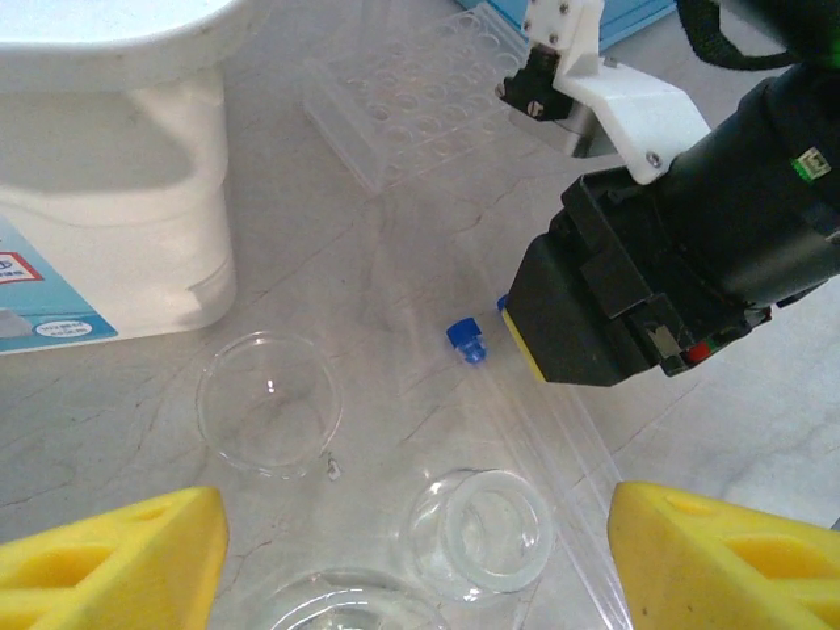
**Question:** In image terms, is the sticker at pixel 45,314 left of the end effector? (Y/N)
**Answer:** Y

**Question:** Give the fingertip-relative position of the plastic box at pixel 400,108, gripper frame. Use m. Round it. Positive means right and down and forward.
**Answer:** -0.01, -0.05, 0.28

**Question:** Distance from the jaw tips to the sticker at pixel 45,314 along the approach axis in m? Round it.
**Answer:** 0.10

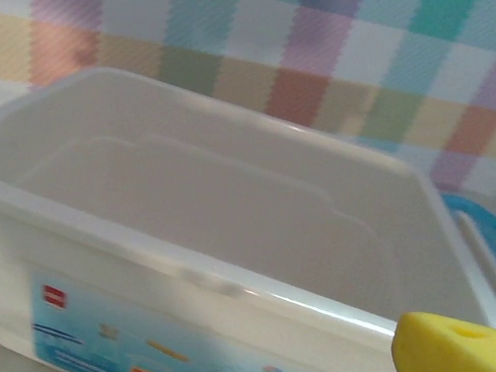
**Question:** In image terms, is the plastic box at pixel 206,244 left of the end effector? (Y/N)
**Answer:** N

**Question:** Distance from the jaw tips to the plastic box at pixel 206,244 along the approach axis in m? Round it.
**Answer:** 0.30

